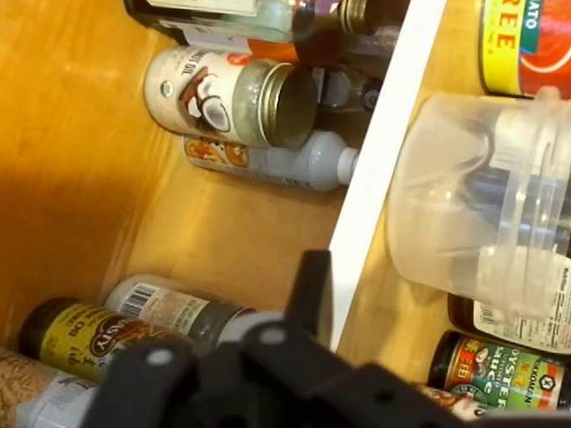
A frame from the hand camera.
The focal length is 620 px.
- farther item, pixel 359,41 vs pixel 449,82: pixel 359,41
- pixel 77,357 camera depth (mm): 478
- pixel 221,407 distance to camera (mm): 115
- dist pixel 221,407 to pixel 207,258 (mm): 528
